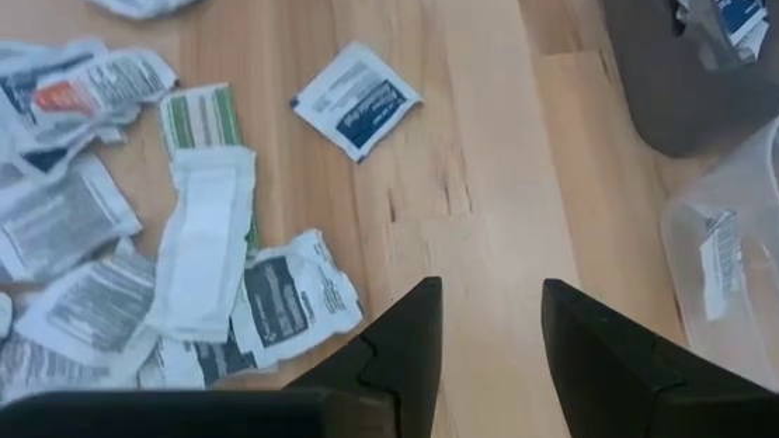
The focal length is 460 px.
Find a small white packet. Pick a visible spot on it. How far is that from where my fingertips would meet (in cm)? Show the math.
Where the fingertips would meet: at (493, 295), depth: about 10.9 cm
Small white packet: at (357, 101), depth: about 22.2 cm
Ahead = object depth - fingertip depth = 22.2 - 10.9 = 11.3 cm
Right of the fingertips: about -5.5 cm
Down from the fingertips: about -7.5 cm
Distance = sqrt(ahead^2 + right^2 + down^2) = sqrt(11.3^2 + (-5.5)^2 + (-7.5)^2) = 14.6 cm
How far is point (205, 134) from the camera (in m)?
0.212
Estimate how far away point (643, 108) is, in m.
0.221
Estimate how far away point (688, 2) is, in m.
0.169
